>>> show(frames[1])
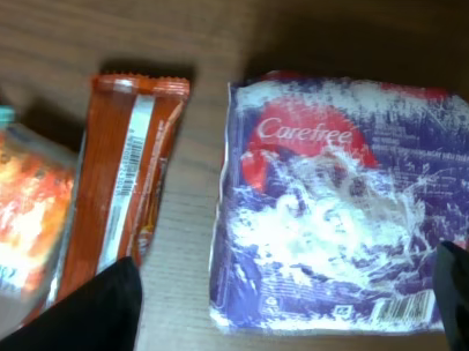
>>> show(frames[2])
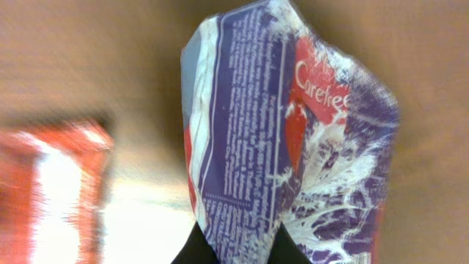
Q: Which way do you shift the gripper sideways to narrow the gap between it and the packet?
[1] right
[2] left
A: 2
